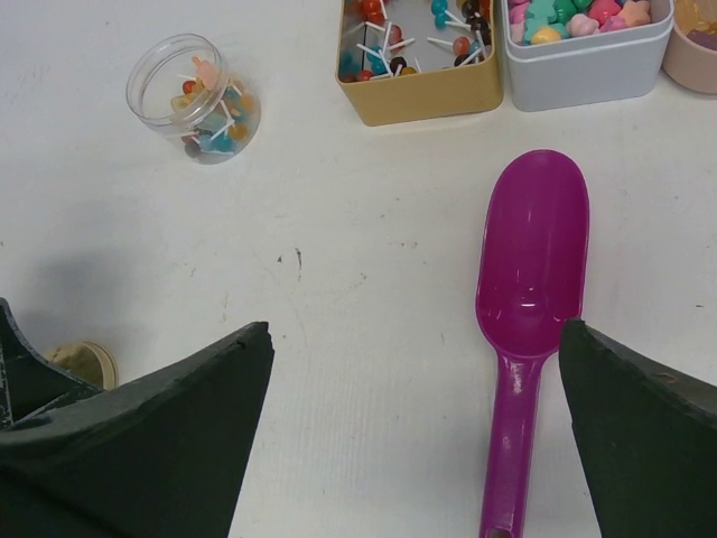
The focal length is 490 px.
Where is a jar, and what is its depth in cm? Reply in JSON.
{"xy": [192, 100], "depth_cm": 35.5}
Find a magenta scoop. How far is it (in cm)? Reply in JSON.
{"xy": [531, 279], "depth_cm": 28.4}
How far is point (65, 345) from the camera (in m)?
0.390
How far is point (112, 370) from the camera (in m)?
0.376
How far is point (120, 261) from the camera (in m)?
0.409
